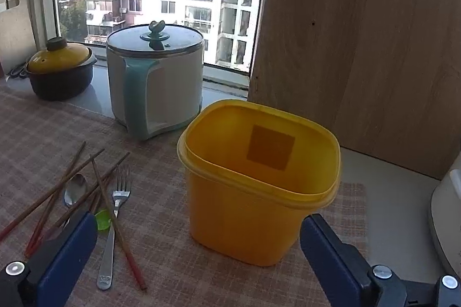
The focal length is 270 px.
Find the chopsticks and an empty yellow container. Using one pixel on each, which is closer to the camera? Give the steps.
Chopsticks: pixel (49, 205), depth ≈ 32.4 cm
Empty yellow container: pixel (257, 183), depth ≈ 19.9 cm
Comparison: 19.9 < 32.4
Closer: empty yellow container
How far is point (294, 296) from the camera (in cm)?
25.2
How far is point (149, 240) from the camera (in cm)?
30.7
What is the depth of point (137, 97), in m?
0.37
